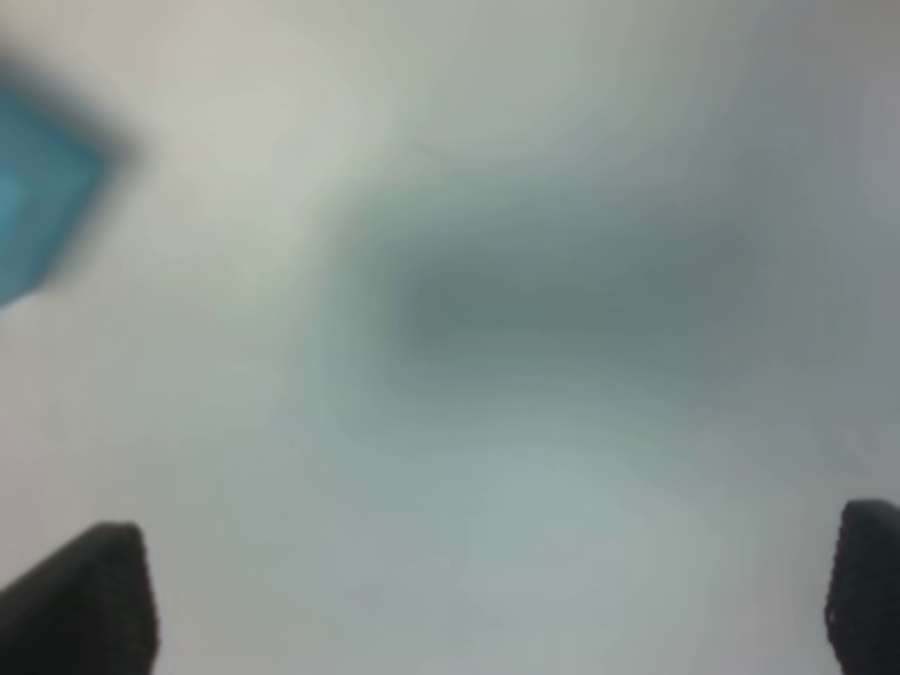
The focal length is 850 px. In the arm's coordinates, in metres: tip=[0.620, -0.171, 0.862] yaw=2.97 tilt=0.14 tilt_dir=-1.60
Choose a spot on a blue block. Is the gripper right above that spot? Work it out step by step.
Blue block: pixel (51, 169)
Going straight down, the gripper lands at: (459, 376)
Error right in the image ≈ -0.087 m
Error up in the image ≈ 0.047 m
Image right, in the arm's axes = (cos(yaw), sin(yaw)) = (cos(2.97), sin(2.97)) = (-0.985, 0.171)
Image up, in the arm's axes = (-sin(yaw), cos(yaw)) = (-0.171, -0.985)
Move = error right × image right + error up × image up = -0.087 × (-0.985, 0.171) + 0.047 × (-0.171, -0.985) = (0.078, -0.061) m
Target = tip + move = (0.620, -0.171) + (0.078, -0.061) = (0.698, -0.232) m
Length of the move = √(0.078² + (-0.061)²) = 0.099 m
Lined up (within 0.02 m)? 0.099 ≥ 0.02, so no
